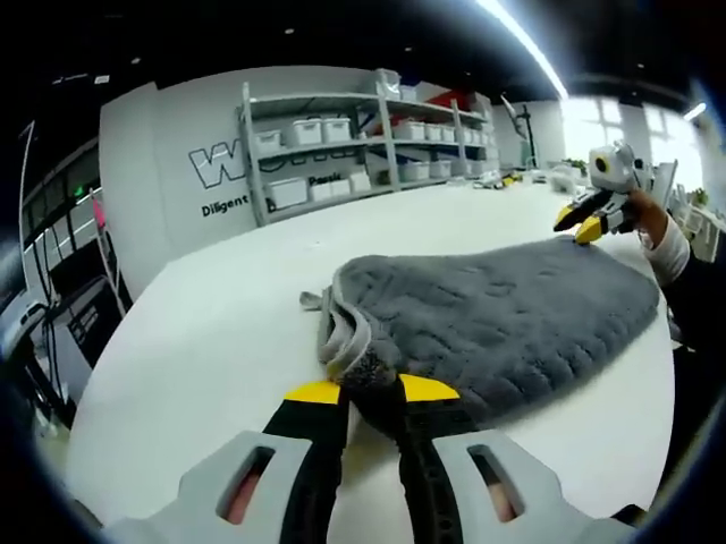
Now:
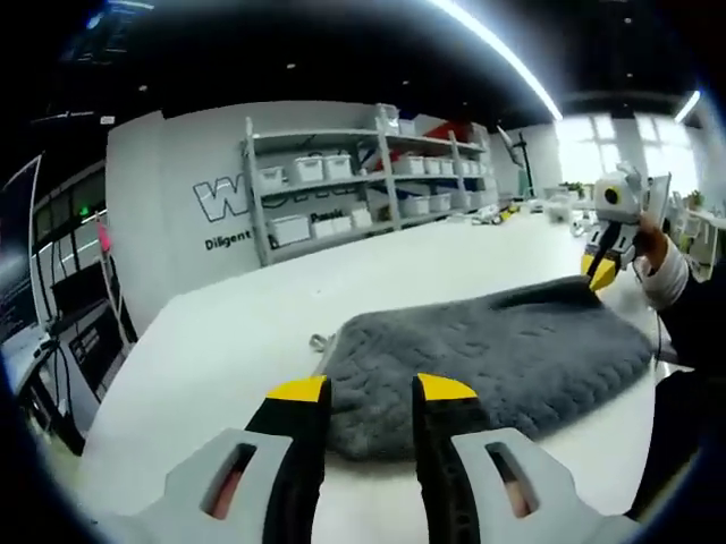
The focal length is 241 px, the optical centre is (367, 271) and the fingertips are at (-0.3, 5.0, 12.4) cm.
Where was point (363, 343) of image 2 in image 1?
[371, 288]
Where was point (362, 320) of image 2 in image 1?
[361, 262]
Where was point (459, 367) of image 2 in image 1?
[485, 309]
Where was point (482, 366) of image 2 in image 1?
[501, 310]
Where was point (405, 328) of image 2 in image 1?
[417, 268]
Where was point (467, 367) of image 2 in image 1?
[491, 310]
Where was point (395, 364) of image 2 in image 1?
[420, 306]
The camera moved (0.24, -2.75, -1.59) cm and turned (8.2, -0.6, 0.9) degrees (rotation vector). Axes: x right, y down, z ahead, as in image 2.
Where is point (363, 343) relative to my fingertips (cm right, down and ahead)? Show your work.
In image 1: (371, 288)
Lens distortion: too large to triangulate
Estimated depth ≈ 21.9 cm
Right of the camera ≈ -0.3 cm
Down from the camera ≈ 6.8 cm
Offset = (right, down, depth) − fingertips = (-0.3, 6.8, 21.9) − (-0.3, 5.0, 12.4) = (0.0, 1.8, 9.5) cm
Would closing now pinch that exact spot? no
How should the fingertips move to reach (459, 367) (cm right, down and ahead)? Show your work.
In image 1: (485, 309)
Lens distortion: too large to triangulate
Estimated depth ≈ 16.7 cm
Right of the camera ≈ 7.2 cm
Down from the camera ≈ 7.5 cm
Offset = (right, down, depth) − fingertips = (7.2, 7.5, 16.7) − (-0.3, 5.0, 12.4) = (7.5, 2.5, 4.3) cm
Would closing now pinch that exact spot? no
